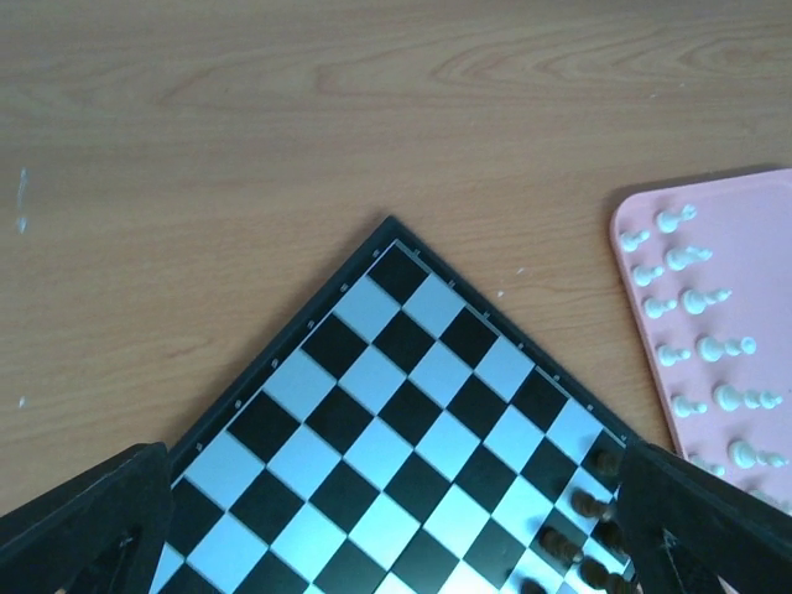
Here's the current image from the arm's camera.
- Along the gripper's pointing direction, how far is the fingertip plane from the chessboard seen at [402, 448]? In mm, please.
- It's 160 millimetres.
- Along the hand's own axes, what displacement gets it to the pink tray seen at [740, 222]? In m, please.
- In the end effector's own frame, reaching the pink tray seen at [740, 222] takes a move of 0.294 metres to the right, 0.040 metres down and 0.327 metres forward.
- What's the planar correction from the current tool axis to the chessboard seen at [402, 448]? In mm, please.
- You'd move 5 millimetres to the right and 137 millimetres down.
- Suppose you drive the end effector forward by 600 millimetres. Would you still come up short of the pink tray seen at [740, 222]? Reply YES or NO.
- NO
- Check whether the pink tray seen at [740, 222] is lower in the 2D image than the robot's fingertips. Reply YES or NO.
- NO.
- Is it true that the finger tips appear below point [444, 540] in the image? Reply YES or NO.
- NO.
